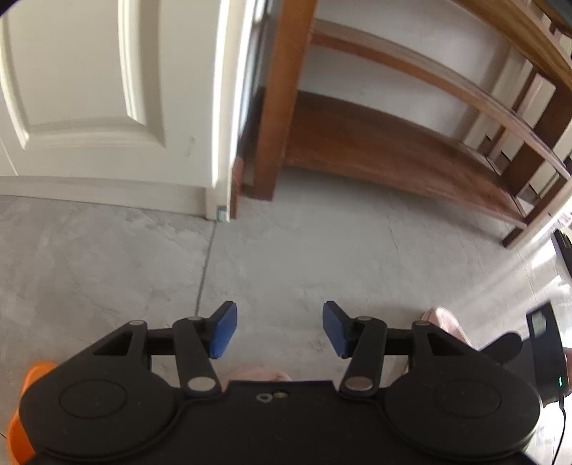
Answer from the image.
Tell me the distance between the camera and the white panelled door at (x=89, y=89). Roughly 20.7 centimetres from the viewpoint.
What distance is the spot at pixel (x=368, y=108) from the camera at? About 56.6 centimetres from the camera.
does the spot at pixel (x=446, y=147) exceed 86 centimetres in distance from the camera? No.
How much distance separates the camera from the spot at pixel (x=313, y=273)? Maybe 39.6 centimetres.
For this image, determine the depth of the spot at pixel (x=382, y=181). Roughly 41.6 centimetres.
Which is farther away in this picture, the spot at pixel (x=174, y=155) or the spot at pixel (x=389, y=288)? The spot at pixel (x=389, y=288) is further away.
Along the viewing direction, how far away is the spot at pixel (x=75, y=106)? I'd estimate 22.1 centimetres.
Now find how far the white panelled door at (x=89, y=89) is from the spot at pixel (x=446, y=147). Straight line: 72.2 centimetres.
